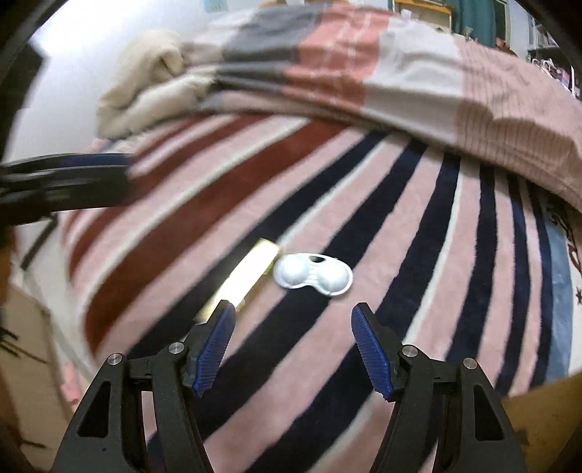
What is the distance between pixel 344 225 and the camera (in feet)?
0.695

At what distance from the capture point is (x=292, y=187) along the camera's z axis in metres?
0.251

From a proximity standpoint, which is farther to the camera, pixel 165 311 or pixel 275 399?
pixel 165 311

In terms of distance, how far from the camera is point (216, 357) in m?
0.084

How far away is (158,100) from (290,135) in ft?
1.254

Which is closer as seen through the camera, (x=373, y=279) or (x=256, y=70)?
(x=373, y=279)

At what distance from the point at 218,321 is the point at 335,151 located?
28.2cm

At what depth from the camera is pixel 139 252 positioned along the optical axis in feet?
0.689

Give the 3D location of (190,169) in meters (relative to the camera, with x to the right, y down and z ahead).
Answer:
(-0.148, -0.116, 0.294)

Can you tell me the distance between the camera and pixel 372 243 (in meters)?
0.196

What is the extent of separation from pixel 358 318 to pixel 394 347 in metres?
0.029

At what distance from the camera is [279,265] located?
0.605ft

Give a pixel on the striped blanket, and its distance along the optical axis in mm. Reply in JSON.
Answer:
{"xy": [418, 226], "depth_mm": 205}

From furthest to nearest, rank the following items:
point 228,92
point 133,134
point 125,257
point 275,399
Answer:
1. point 133,134
2. point 228,92
3. point 125,257
4. point 275,399

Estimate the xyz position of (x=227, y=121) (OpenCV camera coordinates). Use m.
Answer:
(-0.127, -0.256, 0.390)

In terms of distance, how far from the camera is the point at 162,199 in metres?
0.260

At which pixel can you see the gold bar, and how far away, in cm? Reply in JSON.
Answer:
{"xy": [243, 280], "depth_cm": 17.0}

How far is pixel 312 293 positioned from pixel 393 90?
1.070ft

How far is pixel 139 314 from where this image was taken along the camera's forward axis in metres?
0.167
